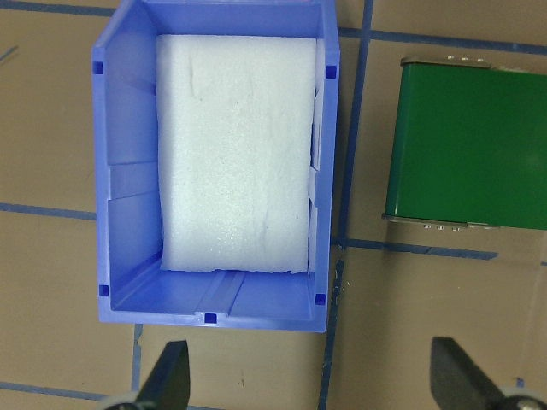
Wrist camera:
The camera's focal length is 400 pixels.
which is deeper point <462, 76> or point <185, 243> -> point <185, 243>
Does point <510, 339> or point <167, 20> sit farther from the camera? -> point <510, 339>
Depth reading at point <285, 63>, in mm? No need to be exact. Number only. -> 424
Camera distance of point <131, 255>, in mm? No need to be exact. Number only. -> 390
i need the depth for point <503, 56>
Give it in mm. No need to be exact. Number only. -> 444
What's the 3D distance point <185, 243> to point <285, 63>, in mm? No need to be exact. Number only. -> 227
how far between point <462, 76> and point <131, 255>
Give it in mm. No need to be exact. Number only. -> 366
